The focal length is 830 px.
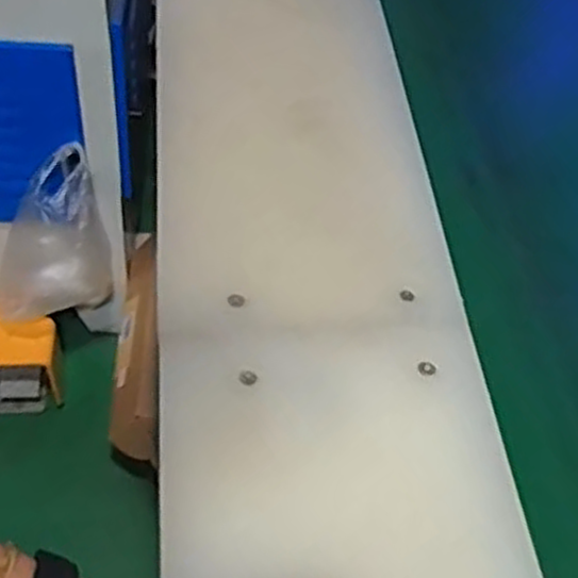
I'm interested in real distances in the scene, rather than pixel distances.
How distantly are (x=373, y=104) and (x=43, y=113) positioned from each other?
573 mm

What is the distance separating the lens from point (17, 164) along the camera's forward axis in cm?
121.8

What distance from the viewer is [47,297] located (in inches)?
51.00

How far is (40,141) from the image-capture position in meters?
1.189

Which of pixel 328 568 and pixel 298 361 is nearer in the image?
pixel 328 568

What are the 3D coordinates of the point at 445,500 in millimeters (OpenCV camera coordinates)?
(104, 142, 558)

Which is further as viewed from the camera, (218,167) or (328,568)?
(218,167)

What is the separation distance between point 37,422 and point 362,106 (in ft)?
3.019

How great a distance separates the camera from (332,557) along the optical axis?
53.3 centimetres

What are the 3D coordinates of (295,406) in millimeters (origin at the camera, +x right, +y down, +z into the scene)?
(5, 85, 600)

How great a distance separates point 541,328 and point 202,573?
0.357 meters

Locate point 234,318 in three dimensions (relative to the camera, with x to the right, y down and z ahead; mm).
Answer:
(-42, 23, 639)

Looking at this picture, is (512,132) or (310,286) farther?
(512,132)

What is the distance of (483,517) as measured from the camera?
550 mm

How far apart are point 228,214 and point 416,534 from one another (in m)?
0.297

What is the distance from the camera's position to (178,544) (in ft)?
1.723

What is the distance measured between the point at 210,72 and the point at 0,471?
0.914 metres

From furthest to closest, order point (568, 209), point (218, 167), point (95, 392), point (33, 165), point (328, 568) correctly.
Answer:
1. point (95, 392)
2. point (33, 165)
3. point (568, 209)
4. point (218, 167)
5. point (328, 568)

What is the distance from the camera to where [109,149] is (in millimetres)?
1210

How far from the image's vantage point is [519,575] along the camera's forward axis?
52.6cm

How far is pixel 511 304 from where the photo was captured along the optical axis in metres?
0.707

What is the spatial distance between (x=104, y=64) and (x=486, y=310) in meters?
0.660

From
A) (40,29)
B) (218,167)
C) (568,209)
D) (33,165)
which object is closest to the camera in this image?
(218,167)
